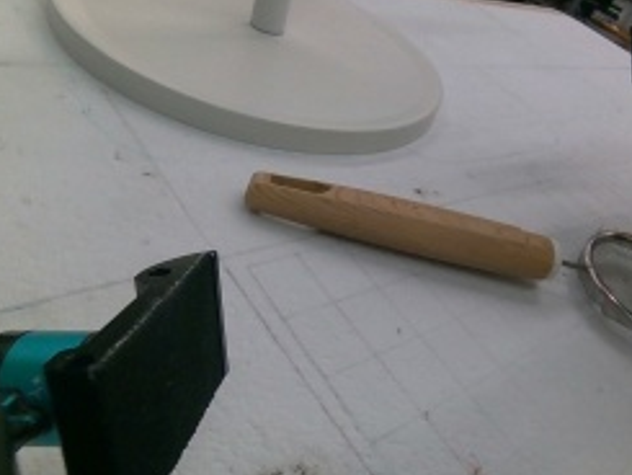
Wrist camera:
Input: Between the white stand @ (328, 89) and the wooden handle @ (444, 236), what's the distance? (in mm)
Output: Roughly 115 millimeters.
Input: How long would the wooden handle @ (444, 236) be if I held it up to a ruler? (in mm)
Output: Roughly 122 millimeters.
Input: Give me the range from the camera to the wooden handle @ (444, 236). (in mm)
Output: Roughly 213 millimeters.
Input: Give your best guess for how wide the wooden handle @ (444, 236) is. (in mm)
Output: Roughly 18 millimeters.
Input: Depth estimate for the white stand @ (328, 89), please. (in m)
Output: Roughly 0.281 meters.
